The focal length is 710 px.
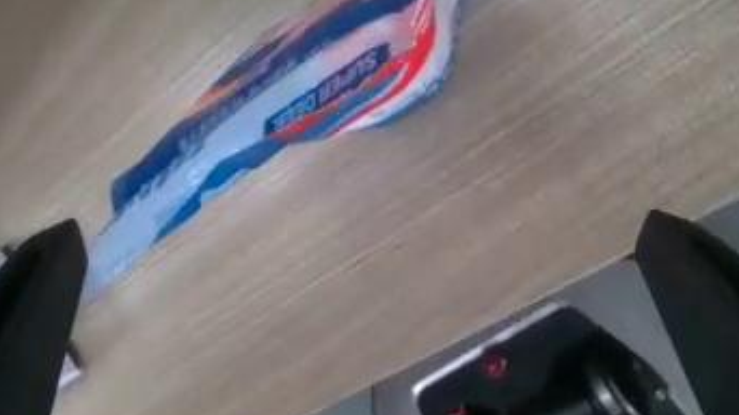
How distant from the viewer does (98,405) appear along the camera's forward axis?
18.49 inches

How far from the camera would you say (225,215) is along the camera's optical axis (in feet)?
1.298

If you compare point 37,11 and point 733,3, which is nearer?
point 733,3

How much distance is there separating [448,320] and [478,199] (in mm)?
66

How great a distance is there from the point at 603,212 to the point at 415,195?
3.40 inches

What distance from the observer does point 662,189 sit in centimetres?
31.7

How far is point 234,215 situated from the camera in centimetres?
39.3

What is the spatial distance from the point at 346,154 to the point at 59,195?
7.94 inches

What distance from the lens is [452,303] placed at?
1.182 ft

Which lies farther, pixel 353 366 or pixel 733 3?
pixel 353 366

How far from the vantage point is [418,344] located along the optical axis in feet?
1.226

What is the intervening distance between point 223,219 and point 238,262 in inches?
1.03

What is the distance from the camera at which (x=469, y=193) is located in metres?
0.344

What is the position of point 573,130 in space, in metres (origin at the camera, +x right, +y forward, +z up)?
(0.089, 0.323, 0.033)

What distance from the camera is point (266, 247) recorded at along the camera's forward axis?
1.279ft

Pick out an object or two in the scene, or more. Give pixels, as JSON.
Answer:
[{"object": "pouch", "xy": [281, 85]}]

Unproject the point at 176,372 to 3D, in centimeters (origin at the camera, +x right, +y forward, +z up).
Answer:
(-12.4, 43.6, -10.6)

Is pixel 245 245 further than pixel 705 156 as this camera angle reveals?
Yes
